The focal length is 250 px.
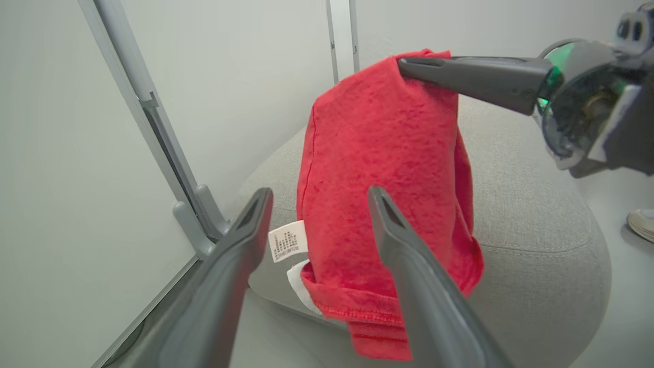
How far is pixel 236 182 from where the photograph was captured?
32.86 inches

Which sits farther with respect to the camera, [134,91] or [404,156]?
[134,91]

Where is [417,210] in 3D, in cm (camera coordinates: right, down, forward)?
(5.7, 2.2, 15.9)

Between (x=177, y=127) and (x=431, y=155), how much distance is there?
65.0cm

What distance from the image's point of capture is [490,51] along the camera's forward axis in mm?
1094

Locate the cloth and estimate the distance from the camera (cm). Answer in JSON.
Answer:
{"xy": [388, 164], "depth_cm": 16.3}

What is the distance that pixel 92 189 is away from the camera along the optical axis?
18.20 inches

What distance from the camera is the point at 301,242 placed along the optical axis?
0.647ft

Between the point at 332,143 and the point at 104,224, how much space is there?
1.821 ft

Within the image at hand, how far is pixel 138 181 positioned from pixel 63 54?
265mm

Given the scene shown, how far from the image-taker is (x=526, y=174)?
33.9 centimetres

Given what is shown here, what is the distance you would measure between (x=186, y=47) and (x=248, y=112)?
274 mm

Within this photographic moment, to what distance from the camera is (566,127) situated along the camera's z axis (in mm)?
120

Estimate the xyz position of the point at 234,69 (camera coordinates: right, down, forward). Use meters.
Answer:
(-0.290, -0.333, 0.773)

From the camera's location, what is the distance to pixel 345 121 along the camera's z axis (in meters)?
0.182

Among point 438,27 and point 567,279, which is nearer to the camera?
point 567,279

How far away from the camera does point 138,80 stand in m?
0.530

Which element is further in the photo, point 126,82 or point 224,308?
point 126,82
